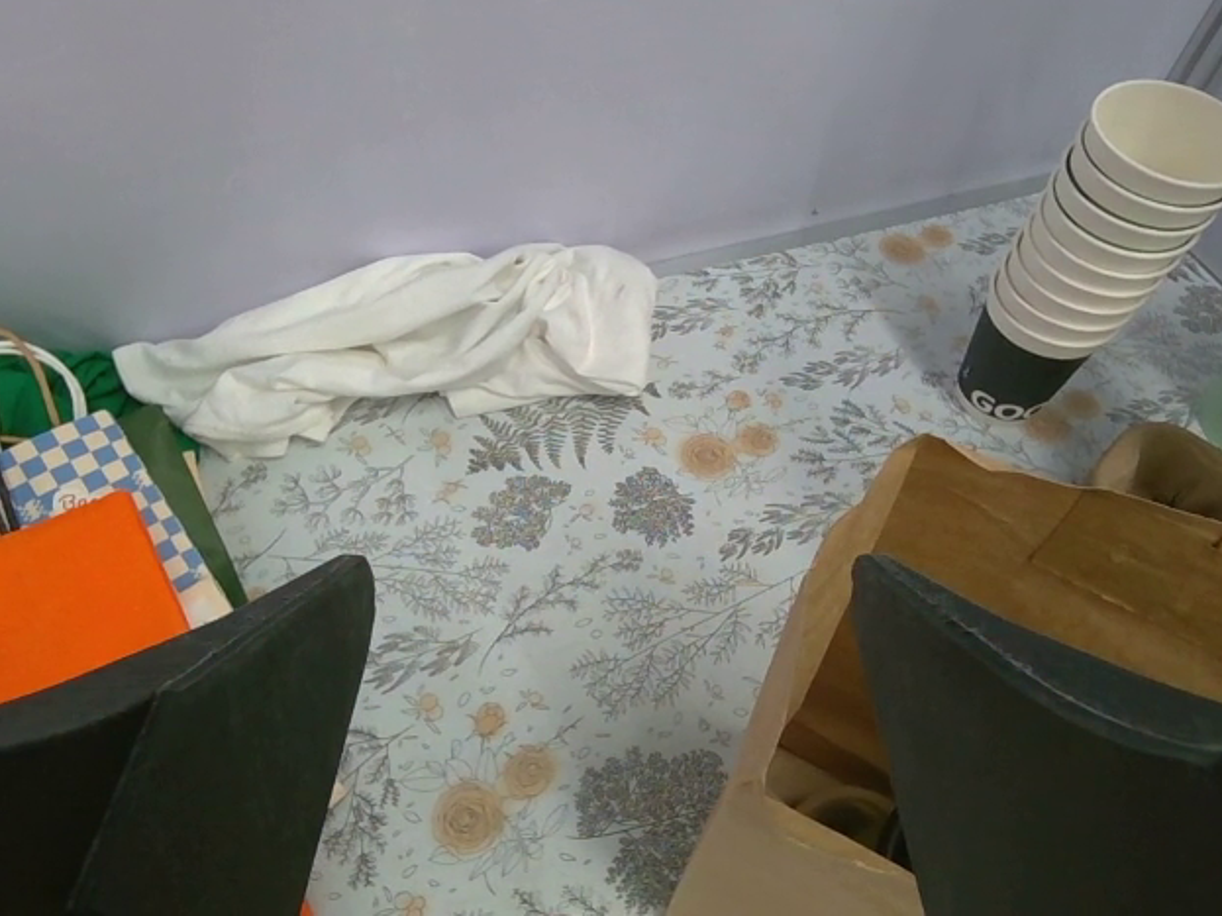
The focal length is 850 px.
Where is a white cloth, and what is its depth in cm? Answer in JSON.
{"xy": [510, 328], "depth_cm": 60.4}
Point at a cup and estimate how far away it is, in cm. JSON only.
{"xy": [1170, 140], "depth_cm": 47.5}
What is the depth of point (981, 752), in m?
0.096
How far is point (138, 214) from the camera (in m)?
0.537
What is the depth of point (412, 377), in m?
0.602
